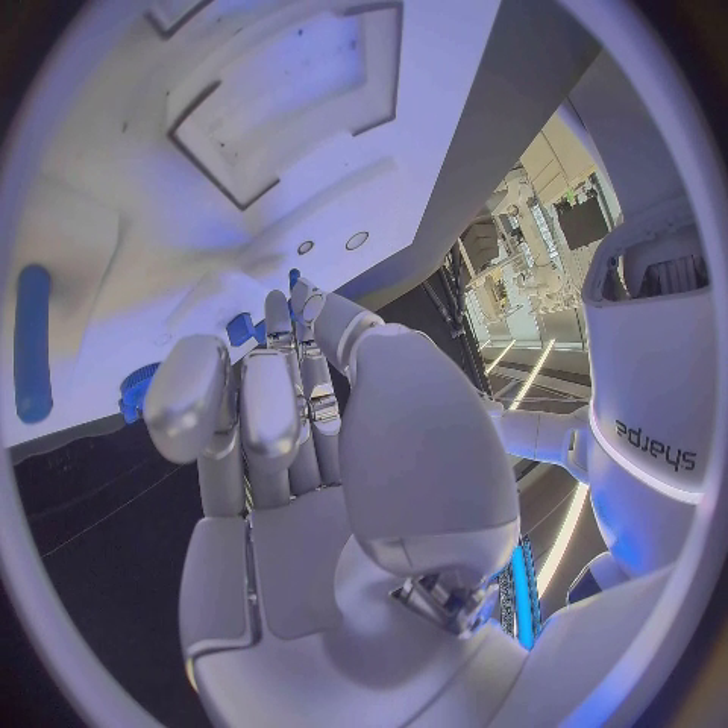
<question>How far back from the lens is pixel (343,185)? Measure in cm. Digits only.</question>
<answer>10.3</answer>
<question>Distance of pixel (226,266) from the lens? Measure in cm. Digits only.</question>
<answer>10.5</answer>
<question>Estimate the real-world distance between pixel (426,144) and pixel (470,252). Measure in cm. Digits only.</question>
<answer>209.3</answer>
